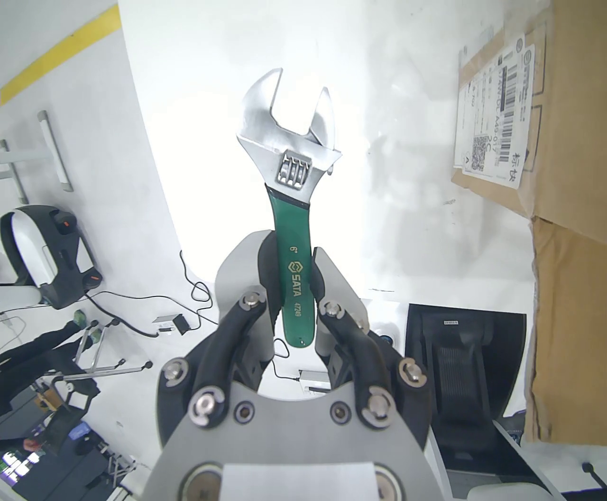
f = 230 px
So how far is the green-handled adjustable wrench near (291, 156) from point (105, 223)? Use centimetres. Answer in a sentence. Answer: I'd say 177.6 cm.
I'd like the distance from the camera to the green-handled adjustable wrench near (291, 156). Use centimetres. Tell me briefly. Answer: Looks like 10.1 cm.
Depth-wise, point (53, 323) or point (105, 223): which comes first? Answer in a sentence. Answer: I'd say point (105, 223).
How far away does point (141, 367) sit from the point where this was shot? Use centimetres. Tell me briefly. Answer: Roughly 199.0 cm from the viewpoint.
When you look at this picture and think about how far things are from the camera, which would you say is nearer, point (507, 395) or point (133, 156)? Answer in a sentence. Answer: Point (507, 395) is closer.
